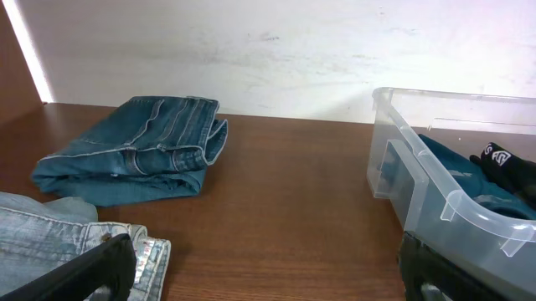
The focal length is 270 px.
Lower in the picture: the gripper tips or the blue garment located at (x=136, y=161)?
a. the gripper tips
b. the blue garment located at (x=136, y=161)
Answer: a. the gripper tips
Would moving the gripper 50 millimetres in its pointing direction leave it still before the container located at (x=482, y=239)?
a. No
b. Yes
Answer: b. Yes
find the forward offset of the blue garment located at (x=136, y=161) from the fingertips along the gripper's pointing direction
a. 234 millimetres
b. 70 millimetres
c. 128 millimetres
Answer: a. 234 millimetres
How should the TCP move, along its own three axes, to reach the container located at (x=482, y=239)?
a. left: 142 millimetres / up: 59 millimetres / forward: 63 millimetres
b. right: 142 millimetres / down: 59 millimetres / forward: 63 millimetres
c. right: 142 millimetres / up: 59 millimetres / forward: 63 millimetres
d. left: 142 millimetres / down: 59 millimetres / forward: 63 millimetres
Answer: b. right: 142 millimetres / down: 59 millimetres / forward: 63 millimetres
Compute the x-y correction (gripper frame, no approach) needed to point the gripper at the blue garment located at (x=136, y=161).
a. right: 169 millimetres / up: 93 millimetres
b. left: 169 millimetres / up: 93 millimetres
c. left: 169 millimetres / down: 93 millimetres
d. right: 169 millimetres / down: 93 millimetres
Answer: c. left: 169 millimetres / down: 93 millimetres
